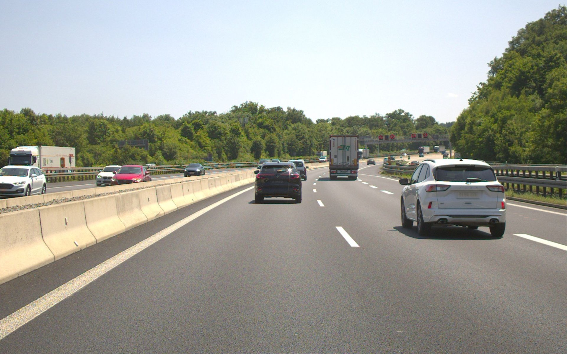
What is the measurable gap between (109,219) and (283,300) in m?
9.64

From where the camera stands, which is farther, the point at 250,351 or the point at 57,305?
the point at 57,305

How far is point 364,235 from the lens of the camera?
69.9 ft

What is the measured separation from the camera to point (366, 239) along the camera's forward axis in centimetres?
2031

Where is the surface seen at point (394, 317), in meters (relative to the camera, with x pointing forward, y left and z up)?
(10.02, -1.12, -1.42)

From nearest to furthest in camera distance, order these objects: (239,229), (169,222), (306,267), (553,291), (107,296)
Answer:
(107,296), (553,291), (306,267), (239,229), (169,222)

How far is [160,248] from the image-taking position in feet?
59.2

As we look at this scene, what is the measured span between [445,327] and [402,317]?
26.8 inches

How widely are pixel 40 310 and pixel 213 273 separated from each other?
395cm

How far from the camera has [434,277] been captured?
13.6m

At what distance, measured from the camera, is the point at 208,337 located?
884 cm

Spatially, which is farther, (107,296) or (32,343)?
(107,296)

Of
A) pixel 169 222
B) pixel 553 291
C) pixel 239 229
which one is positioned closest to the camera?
pixel 553 291

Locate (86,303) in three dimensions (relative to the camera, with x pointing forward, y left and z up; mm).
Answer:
(10897, 2107, -1388)

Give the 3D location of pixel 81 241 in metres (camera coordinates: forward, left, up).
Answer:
(16.79, 3.32, -1.12)

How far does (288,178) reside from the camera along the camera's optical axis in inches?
1474

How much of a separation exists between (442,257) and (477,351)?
8.17m

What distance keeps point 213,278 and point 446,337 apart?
17.5 ft

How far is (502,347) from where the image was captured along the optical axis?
8.46 meters

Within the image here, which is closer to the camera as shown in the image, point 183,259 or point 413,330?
point 413,330

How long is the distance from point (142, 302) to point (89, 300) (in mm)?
572

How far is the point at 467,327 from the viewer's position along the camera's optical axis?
31.2ft

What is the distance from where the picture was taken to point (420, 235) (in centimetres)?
2142
